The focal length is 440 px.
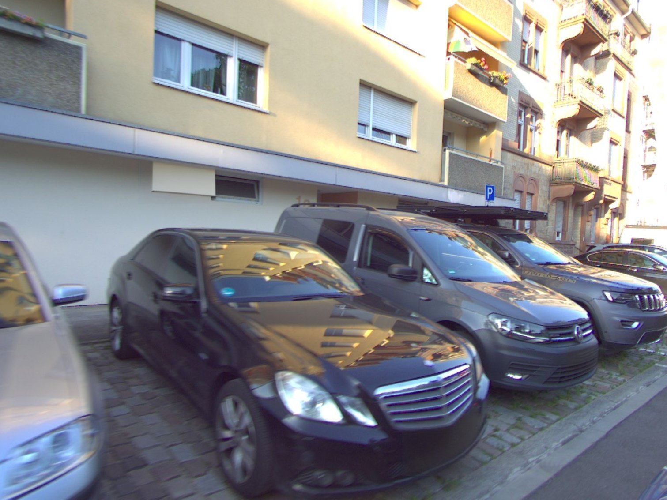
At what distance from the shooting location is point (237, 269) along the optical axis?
5513 millimetres

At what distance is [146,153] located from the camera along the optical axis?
283 inches

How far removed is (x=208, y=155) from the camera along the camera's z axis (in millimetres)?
7881

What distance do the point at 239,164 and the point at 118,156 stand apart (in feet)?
6.89

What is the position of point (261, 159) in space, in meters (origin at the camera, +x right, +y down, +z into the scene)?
(-1.42, -1.71, 8.64)

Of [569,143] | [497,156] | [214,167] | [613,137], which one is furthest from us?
[613,137]

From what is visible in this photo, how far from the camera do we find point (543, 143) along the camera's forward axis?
18689mm

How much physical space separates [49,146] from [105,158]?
0.83m

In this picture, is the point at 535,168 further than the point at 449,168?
Yes

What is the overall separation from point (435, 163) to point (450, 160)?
1.39ft

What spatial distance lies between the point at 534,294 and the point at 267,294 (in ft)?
8.93

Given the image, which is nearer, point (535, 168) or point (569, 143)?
point (535, 168)

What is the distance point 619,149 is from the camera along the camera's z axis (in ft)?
77.3

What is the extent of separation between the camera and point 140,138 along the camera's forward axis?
713cm

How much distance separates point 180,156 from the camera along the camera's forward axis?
7.57m

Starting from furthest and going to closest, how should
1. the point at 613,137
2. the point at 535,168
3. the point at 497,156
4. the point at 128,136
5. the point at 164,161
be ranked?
the point at 613,137 > the point at 535,168 > the point at 497,156 > the point at 164,161 > the point at 128,136

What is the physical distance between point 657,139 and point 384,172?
2768cm

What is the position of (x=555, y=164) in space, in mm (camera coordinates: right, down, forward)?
(9779, -3625, 19505)

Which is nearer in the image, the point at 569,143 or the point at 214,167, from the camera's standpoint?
the point at 214,167

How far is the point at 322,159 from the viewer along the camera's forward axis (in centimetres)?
964

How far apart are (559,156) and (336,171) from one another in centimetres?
1386

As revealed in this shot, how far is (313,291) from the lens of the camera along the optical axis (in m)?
3.64

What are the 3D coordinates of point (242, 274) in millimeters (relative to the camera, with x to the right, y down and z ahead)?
(-1134, 289, 5402)
